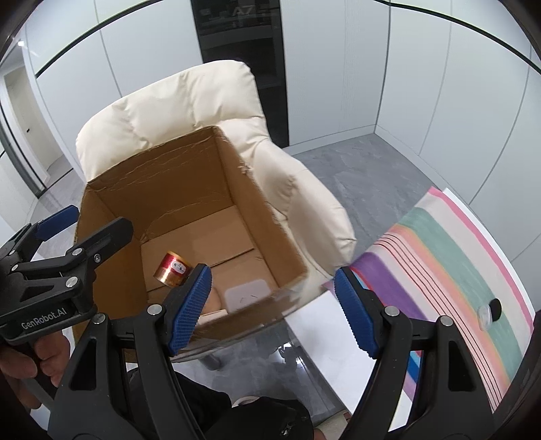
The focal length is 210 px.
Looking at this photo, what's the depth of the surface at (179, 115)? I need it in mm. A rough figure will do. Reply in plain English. 444 millimetres, roughly.
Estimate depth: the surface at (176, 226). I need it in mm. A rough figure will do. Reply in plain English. It's 450 millimetres away.
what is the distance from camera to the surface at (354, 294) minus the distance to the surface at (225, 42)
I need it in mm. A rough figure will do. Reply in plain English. Just about -537 millimetres.
